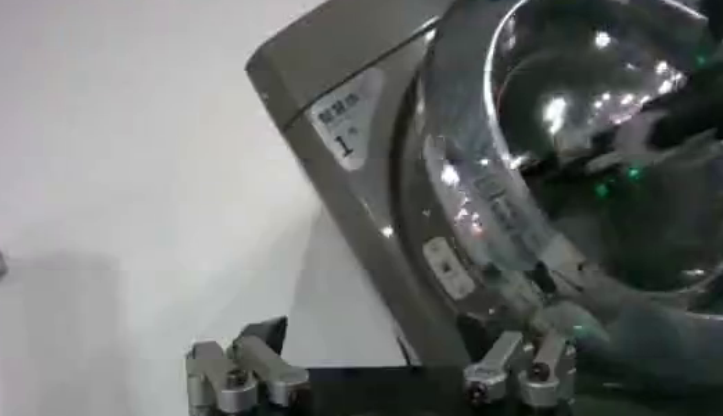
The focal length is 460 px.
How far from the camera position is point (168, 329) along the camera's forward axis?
1.323m

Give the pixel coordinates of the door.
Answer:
(604,169)

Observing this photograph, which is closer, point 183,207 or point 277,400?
point 277,400

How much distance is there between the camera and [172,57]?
1580 millimetres

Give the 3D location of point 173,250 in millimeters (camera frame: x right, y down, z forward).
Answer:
(-575, 130, 1389)

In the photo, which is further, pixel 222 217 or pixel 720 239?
pixel 222 217

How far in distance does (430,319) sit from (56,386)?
125.8cm

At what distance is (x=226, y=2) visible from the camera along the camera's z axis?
64.36 inches

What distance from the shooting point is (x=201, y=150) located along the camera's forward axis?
1478 mm

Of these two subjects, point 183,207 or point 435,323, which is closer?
point 435,323

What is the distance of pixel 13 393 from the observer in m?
1.294

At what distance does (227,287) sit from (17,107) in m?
0.995

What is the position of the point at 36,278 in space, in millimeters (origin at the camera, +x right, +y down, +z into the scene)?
(-1004, 216, 1384)

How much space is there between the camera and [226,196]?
143.0 centimetres

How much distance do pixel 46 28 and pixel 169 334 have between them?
3.962 feet

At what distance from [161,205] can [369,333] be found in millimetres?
759

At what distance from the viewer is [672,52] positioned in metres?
0.642

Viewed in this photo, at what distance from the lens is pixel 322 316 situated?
1.309 meters
